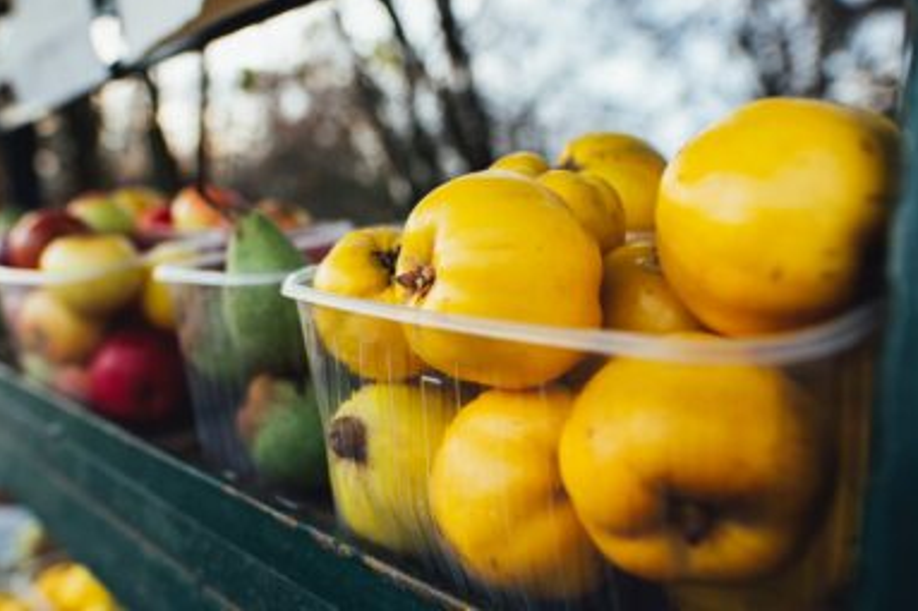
[INFO] est. length of the green pear at 262,303: 8.6cm.
[INFO] nearer to lens (the plastic tub of red apples at 99,319 / the green pear at 262,303): The green pear.
[INFO] width across the red apple at 137,377: 7.2cm.
